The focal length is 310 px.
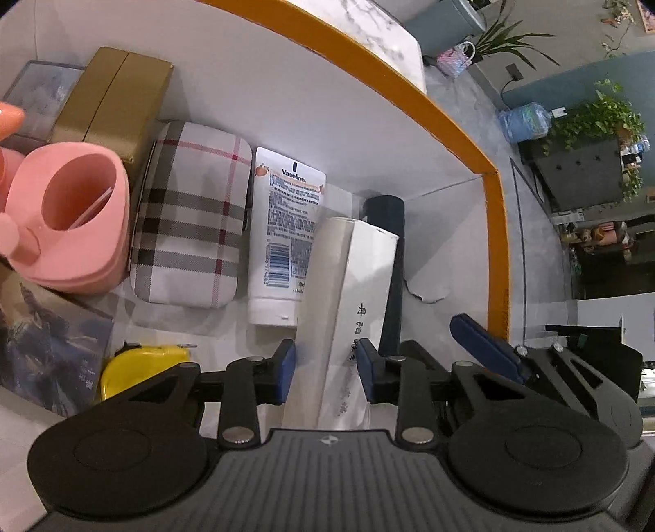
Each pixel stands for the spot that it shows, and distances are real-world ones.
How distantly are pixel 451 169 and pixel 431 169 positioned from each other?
0.54 inches

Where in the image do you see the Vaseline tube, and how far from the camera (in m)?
(283, 237), 0.177 m

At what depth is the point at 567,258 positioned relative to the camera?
3.118 m

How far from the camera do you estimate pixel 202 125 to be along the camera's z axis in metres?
0.147

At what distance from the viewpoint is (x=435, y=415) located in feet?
0.218

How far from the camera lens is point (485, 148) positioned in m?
1.539

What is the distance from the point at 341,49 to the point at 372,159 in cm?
8.6

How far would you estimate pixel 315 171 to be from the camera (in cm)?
19.4

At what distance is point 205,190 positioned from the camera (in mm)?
148

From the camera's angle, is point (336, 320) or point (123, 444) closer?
point (123, 444)

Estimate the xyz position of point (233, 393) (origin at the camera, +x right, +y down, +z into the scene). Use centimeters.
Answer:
(-2.7, 3.3, 7.7)

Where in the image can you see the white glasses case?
[348,310]

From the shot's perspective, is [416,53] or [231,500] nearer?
[231,500]

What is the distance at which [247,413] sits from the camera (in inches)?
2.70

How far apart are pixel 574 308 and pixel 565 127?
2.649 meters

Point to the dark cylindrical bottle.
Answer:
(396, 293)

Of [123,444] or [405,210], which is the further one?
[405,210]

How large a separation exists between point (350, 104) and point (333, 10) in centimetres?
23.2

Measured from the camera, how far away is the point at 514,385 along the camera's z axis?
7.5 centimetres

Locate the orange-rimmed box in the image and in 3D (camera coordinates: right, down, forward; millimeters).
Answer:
(497, 245), at (121, -21, 197)

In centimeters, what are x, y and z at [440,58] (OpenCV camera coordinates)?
(59.0, -114.8, 125.3)
